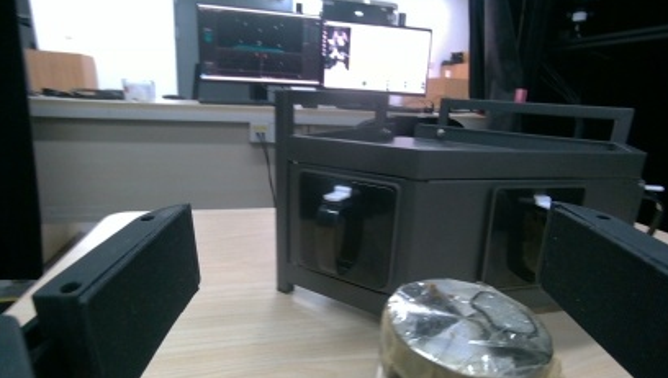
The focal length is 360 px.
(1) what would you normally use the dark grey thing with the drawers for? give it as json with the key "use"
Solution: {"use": "storing and organizing small items"}
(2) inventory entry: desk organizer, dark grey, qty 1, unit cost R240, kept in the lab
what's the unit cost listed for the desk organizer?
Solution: the unit cost is listed as R240.
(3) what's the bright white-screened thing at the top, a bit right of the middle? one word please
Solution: monitor
(4) What's the distance from my viewpoint to pixel (262, 46), in m?
Solution: Around 1.8 metres
(5) I'd like the distance from the camera to the box at (451, 198). (in m)
Solution: Around 0.2 metres
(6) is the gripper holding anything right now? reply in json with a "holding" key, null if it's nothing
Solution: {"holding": null}
(7) What's the camera depth reading for pixel (518, 82), in m?
Solution: Around 1.5 metres
(8) When you look at this picture and think about how far things are from the camera, which would you say is nearer, pixel (280, 331) or pixel (33, 31)?
Solution: Pixel (280, 331)
